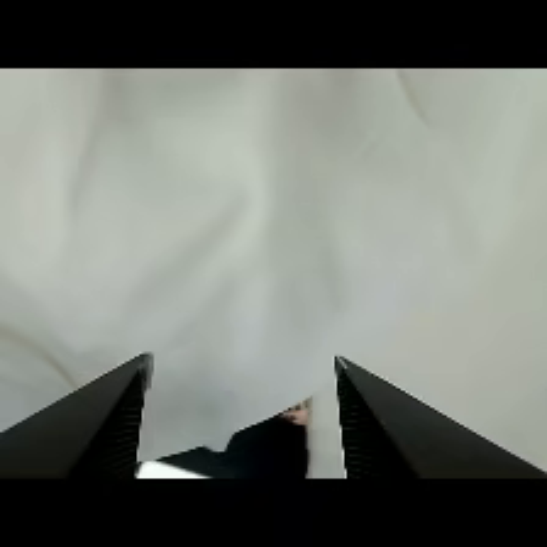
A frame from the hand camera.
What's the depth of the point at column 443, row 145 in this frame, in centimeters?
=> I'd say 24.8 centimeters.
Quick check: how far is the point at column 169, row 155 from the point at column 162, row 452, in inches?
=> 5.9 inches or so.
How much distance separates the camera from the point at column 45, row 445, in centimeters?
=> I'd estimate 12.4 centimeters.
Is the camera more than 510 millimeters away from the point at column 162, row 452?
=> no
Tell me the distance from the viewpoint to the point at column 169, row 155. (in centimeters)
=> Around 25.9 centimeters.
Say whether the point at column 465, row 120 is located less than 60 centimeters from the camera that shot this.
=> yes
